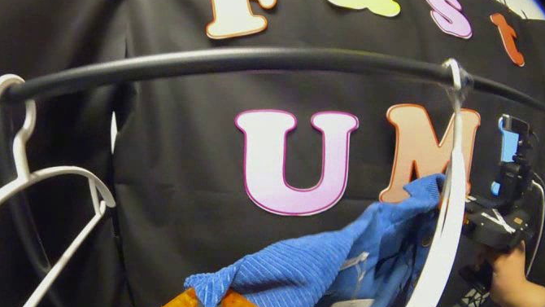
[INFO] sensor-to-spot at pixel (126, 172) distance (centimeters): 61.7
[INFO] measured depth of the spot at pixel (79, 102) (centimeters): 46.1
[INFO] depth to the spot at pixel (269, 91) (centimeters): 65.8
[INFO] camera depth of the spot at pixel (42, 155) (centimeters): 36.0
[INFO] camera depth of the spot at pixel (360, 148) (centimeters): 65.9
[INFO] range to the spot at pixel (91, 303) (centimeters): 48.5
[INFO] depth at the spot at pixel (103, 282) (centimeters): 54.8
